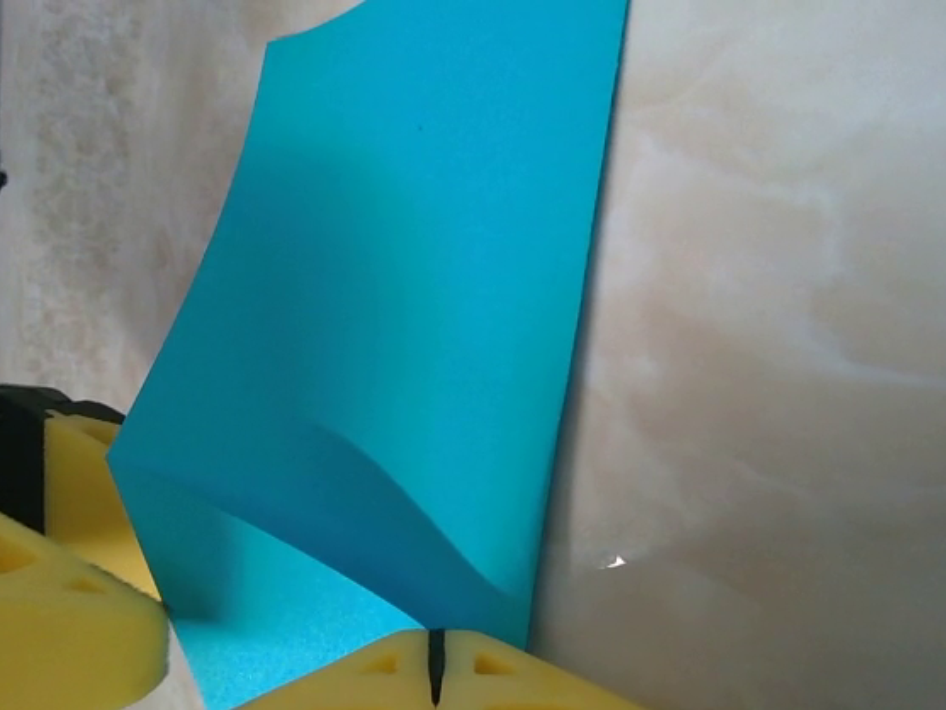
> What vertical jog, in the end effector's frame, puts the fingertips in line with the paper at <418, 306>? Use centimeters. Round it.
up 4
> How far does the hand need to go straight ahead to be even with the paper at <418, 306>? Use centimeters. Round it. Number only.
4
